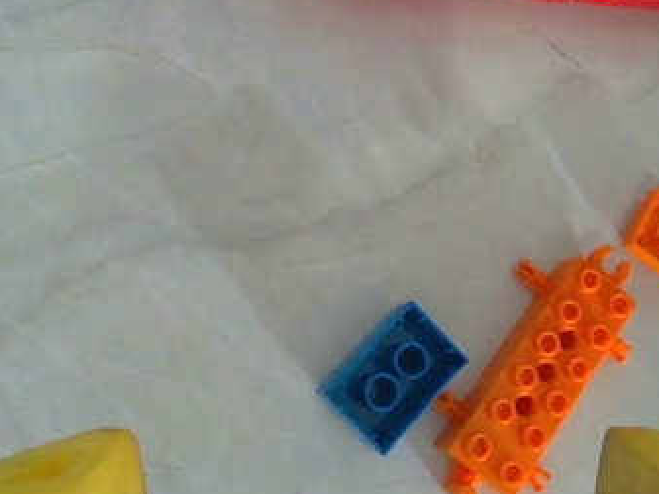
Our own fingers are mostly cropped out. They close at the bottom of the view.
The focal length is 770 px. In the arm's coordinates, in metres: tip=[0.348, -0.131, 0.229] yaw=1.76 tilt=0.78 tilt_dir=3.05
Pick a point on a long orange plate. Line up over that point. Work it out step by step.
Long orange plate: pixel (538, 375)
Spot straight below the gripper: (220, 428)
Gap right in the picture ~ 0.122 m
Gap up in the picture ~ 0.018 m
Picture right, in the arm's axes = (cos(yaw), sin(yaw)) = (cos(1.76), sin(1.76)) = (-0.188, 0.982)
Picture up, in the arm's axes = (-sin(yaw), cos(yaw)) = (-0.982, -0.188)
Move = gap right * picture right + gap up * picture up = 0.122 * (-0.188, 0.982) + 0.018 * (-0.982, -0.188) = (-0.041, 0.116) m
New position = tip + move = (0.348, -0.131) + (-0.041, 0.116) = (0.307, -0.015) m
Length of the move = sqrt((-0.041)**2 + 0.116**2) = 0.123 m
Lined up to begin with (within 0.02 m)? 0.123 >= 0.02, so no
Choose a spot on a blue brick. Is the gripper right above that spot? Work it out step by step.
Blue brick: pixel (395, 379)
Spot straight below the gripper: (220, 428)
Gap right in the picture ~ 0.060 m
Gap up in the picture ~ 0.017 m
Picture right, in the arm's axes = (cos(yaw), sin(yaw)) = (cos(1.76), sin(1.76)) = (-0.188, 0.982)
Picture up, in the arm's axes = (-sin(yaw), cos(yaw)) = (-0.982, -0.188)
Move = gap right * picture right + gap up * picture up = 0.060 * (-0.188, 0.982) + 0.017 * (-0.982, -0.188) = (-0.028, 0.056) m
New position = tip + move = (0.348, -0.131) + (-0.028, 0.056) = (0.320, -0.075) m
Length of the move = sqrt((-0.028)**2 + 0.056**2) = 0.063 m
Lined up (within 0.02 m)? 0.063 >= 0.02, so no
